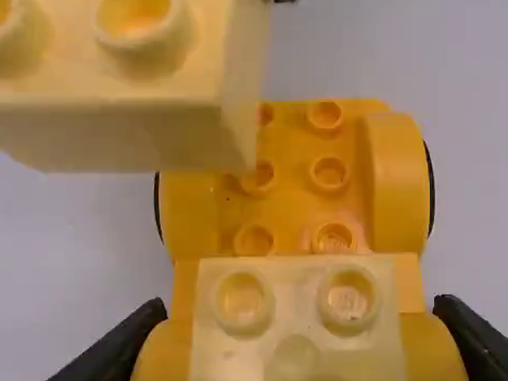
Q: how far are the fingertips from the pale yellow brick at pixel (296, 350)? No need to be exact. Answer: approx. 3 cm
